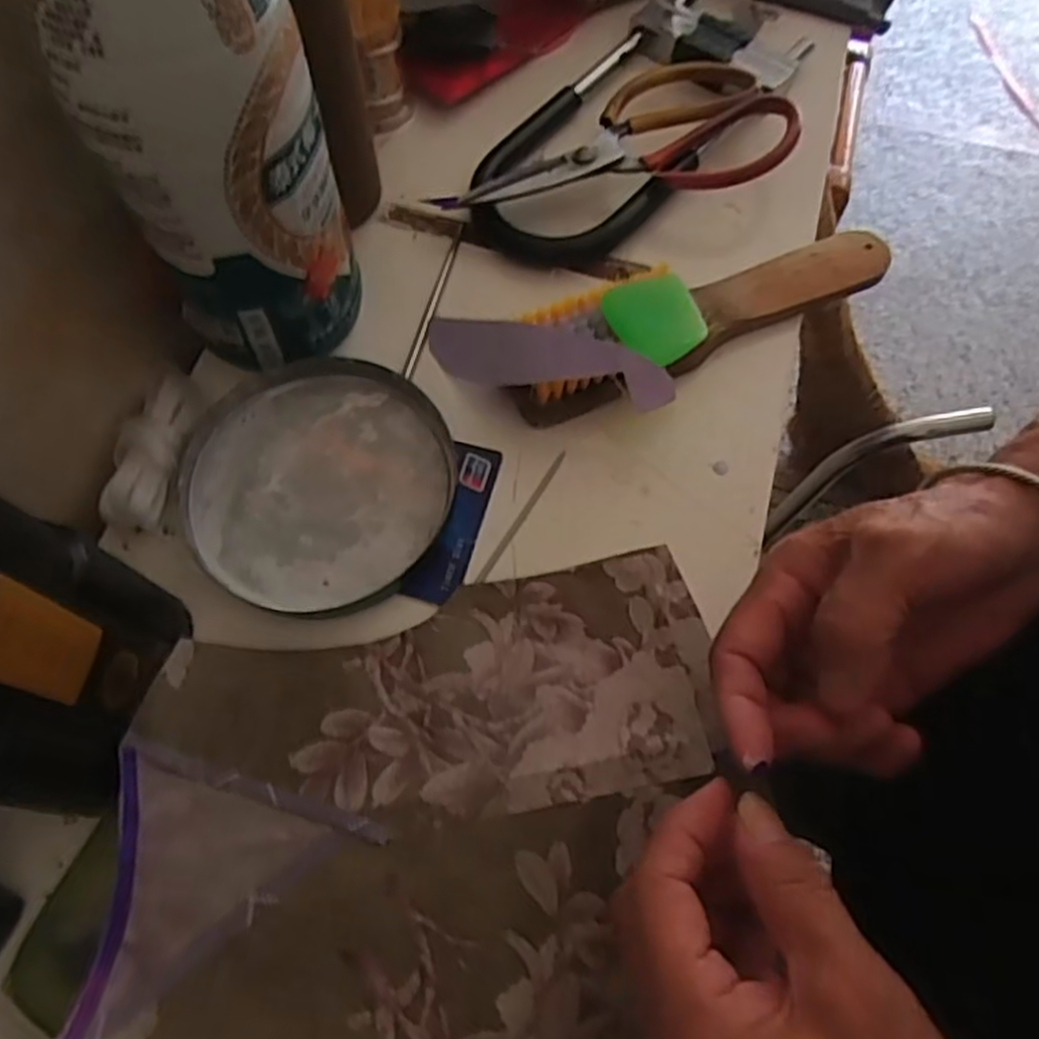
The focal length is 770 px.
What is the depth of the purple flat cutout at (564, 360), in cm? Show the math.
Edge pixels: (427, 342), (672, 379)
Real size ≈ 12.1 cm
Size in the image = √((672 - 427)² + (379 - 342)²) = 248 px
Depth = focal length × real size / size in the image = 770 × 12.1 / 248 = 37.6 cm
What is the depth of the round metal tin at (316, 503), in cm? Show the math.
Edge pixels: (178, 485), (457, 485)
Real size ≈ 13.4 cm
Size in the image = 457 - 178 = 279 px
Depth = focal length × real size / size in the image = 770 × 13.4 / 279 = 37.0 cm
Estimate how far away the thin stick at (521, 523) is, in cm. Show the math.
Edge pixels: (565, 452), (476, 585)
Real size ≈ 7.7 cm
Size in the image = √((565 - 476)² + (585 - 452)²) = 160 px
Depth = focal length × real size / size in the image = 770 × 7.7 / 160 = 37.1 cm
